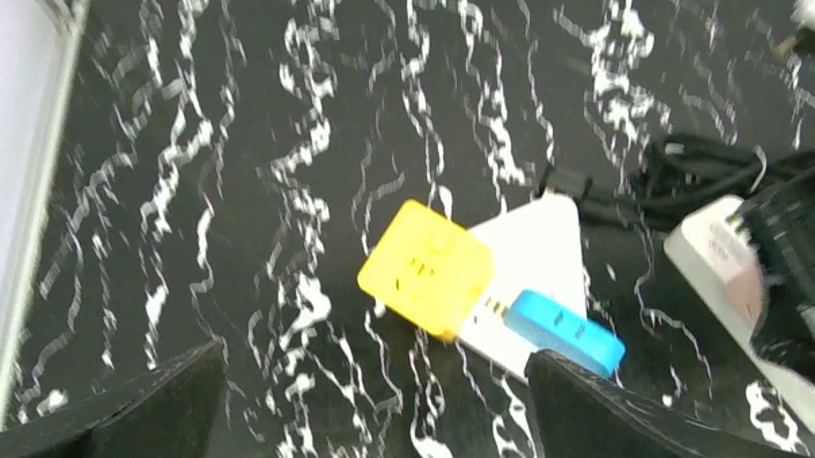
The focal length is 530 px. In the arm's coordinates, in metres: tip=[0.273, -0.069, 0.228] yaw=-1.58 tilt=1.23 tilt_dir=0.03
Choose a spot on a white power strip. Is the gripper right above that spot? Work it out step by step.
White power strip: at (714, 256)
Going straight down, the gripper lands at: (413, 428)
Error right in the image ≈ 0.202 m
Error up in the image ≈ 0.106 m
Image right, in the arm's axes = (cos(yaw), sin(yaw)) = (cos(-1.58), sin(-1.58)) = (-0.009, -1.000)
Image up, in the arm's axes = (-sin(yaw), cos(yaw)) = (1.000, -0.009)
Move = error right × image right + error up × image up = 0.202 × (-0.009, -1.000) + 0.106 × (1.000, -0.009) = (0.104, -0.203) m
Goal = tip + move = (0.273, -0.069) + (0.104, -0.203) = (0.377, -0.272) m
Length of the move = √(0.104² + (-0.203)²) = 0.228 m
Lined up (within 0.02 m)? 0.228 ≥ 0.02, so no
